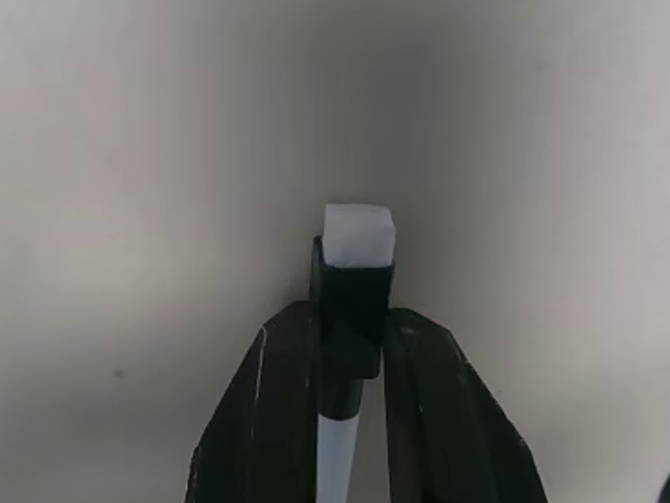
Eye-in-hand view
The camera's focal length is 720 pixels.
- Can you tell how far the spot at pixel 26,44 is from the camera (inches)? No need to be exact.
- It's 4 in away.
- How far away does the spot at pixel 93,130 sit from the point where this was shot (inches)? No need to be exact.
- 4 in, roughly.
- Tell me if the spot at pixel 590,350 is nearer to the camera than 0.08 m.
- no
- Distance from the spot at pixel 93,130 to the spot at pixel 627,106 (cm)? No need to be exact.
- The distance is about 8 cm.
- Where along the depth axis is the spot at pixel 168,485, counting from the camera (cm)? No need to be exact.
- Looks like 14 cm.
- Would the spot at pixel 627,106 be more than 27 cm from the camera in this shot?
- no
